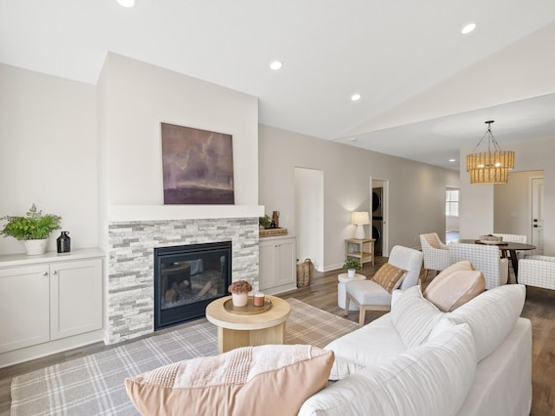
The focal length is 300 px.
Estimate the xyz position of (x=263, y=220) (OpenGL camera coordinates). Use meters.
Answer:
(-0.23, -0.20, -4.79)

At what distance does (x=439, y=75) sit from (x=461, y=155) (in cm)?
310

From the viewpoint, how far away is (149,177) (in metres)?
3.18

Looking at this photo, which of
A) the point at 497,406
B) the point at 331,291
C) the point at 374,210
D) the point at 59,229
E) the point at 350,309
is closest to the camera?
the point at 497,406

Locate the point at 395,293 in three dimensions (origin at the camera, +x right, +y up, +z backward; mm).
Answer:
(923, -671, -2350)

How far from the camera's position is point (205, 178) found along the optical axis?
3.57 m

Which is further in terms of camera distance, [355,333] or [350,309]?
[350,309]

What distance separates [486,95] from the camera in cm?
407

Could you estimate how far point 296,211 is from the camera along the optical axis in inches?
262

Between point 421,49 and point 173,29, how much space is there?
2910 mm

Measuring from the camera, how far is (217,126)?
12.2ft

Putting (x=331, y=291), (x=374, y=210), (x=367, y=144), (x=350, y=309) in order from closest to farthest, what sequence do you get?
(x=350, y=309), (x=331, y=291), (x=367, y=144), (x=374, y=210)

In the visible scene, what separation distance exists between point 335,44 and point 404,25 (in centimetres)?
74

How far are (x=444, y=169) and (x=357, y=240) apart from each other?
219 inches

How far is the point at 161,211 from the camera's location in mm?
3142

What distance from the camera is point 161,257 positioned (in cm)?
323

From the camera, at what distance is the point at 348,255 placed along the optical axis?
21.6ft

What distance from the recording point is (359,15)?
9.90 feet

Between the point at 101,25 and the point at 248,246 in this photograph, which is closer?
the point at 101,25

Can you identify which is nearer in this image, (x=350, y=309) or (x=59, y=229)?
(x=59, y=229)

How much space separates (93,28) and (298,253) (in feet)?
16.8

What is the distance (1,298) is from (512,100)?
5.93 m

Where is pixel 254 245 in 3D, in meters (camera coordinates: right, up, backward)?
(-0.32, -0.52, -4.11)
